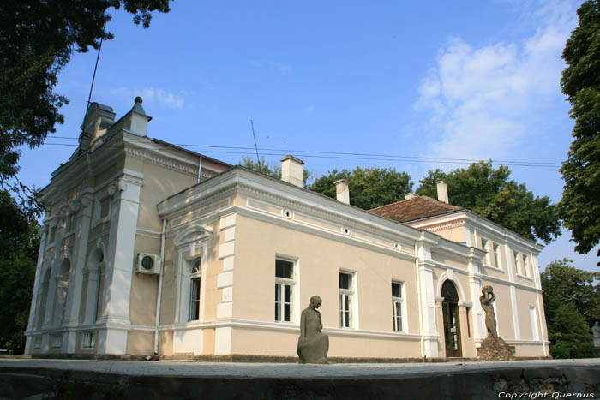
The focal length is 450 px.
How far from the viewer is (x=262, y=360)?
11523 millimetres

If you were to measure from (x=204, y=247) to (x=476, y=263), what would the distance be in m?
14.0

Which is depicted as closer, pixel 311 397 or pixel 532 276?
pixel 311 397

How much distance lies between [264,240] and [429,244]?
844 centimetres

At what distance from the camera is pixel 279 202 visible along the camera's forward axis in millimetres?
13367

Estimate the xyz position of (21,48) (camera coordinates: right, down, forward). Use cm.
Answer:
(-733, -398, 1186)

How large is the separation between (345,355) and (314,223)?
416 centimetres

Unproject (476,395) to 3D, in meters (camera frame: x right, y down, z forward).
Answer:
(1.62, 1.79, 4.14)

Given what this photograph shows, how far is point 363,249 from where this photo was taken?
1566 centimetres

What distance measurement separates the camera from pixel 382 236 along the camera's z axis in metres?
16.5

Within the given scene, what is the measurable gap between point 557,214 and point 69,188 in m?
18.4

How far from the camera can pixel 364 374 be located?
362 centimetres

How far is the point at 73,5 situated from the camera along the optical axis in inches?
465

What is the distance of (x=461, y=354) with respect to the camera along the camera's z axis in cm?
1912

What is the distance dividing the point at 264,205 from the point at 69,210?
868 centimetres

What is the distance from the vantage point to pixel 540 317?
2764 cm

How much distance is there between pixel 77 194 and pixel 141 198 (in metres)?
4.05

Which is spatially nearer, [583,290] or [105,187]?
[105,187]

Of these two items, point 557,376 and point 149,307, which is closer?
point 557,376

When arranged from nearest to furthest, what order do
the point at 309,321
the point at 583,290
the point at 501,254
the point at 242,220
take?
the point at 309,321 → the point at 242,220 → the point at 501,254 → the point at 583,290

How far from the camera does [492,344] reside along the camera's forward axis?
17.5 metres

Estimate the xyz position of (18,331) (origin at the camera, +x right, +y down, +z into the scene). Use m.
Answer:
(-16.50, 7.73, 26.45)

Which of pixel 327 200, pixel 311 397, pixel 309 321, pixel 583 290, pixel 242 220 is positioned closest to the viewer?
pixel 311 397
